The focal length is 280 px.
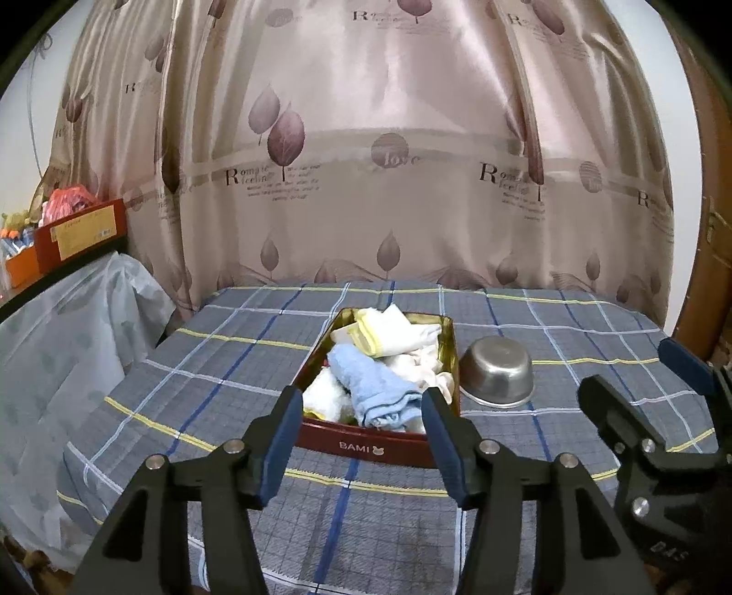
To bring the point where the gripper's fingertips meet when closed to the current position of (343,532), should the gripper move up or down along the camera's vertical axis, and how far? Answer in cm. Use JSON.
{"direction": "down", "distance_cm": 14.4}

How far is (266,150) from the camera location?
53.4cm

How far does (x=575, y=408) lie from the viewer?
282mm

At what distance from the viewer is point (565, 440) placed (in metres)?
0.24

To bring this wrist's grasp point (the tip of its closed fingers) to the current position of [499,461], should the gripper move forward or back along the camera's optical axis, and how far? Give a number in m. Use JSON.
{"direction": "back", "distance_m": 0.064}

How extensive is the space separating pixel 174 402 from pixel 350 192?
0.52 metres

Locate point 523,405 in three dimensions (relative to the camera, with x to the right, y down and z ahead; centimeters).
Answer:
(20.7, 11.4, 30.4)

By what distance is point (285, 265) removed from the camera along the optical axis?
670 mm

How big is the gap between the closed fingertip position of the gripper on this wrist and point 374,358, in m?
0.18

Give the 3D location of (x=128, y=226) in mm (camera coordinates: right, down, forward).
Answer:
(-774, -299, 664)

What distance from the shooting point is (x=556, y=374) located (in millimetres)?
349

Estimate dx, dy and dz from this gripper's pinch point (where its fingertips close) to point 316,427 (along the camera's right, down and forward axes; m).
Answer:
(-0.042, 0.070, 0.120)

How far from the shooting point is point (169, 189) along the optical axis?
51.4 cm

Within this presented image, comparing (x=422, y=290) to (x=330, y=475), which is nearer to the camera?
(x=330, y=475)

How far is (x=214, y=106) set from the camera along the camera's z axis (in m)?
0.47

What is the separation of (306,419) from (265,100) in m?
0.68

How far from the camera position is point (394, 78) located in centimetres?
44.2

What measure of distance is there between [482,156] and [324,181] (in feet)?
1.14

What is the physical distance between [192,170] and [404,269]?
55.2cm

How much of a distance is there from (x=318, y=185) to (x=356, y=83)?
25.8 cm

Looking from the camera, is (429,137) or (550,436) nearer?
(550,436)

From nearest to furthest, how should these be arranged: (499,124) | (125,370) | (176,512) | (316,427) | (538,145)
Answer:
(176,512)
(316,427)
(538,145)
(499,124)
(125,370)

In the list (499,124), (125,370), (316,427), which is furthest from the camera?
(125,370)

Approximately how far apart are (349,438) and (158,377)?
33.4 centimetres

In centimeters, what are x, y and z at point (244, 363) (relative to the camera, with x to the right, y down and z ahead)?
(-17.9, 7.2, 40.2)

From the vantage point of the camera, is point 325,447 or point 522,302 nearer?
point 325,447

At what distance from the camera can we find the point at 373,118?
0.48m
